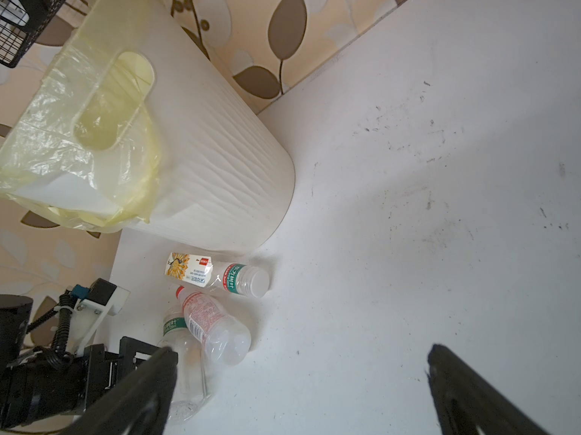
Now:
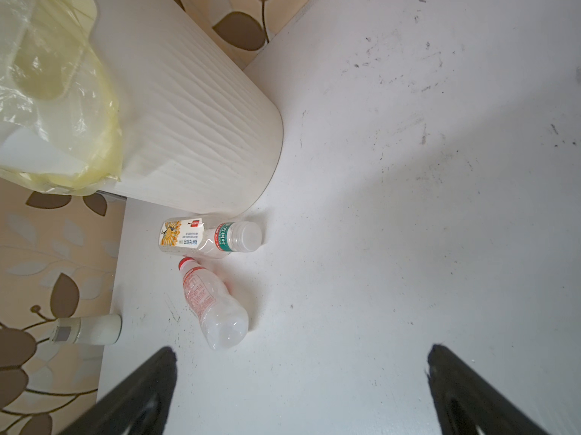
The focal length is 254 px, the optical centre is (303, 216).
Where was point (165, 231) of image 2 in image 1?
[172, 262]
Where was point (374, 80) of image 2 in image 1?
[383, 145]
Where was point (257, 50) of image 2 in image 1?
[271, 99]
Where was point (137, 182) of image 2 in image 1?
[160, 222]
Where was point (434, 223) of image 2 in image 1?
[439, 285]
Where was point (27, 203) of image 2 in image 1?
[22, 221]
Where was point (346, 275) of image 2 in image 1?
[354, 326]
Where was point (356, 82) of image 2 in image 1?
[367, 144]
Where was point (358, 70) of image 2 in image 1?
[368, 133]
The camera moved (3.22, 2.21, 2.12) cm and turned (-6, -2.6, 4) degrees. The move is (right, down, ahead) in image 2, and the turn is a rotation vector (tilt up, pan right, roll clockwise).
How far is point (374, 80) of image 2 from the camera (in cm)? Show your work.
Match in image 1: (383, 145)
Lens distortion: small, but non-square pixels can throw off triangulation
Depth by eye ≈ 32.4 cm
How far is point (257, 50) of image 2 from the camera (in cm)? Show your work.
Match in image 1: (271, 99)
Lens distortion: small, but non-square pixels can throw off triangulation
Depth by eye ≈ 55.4 cm
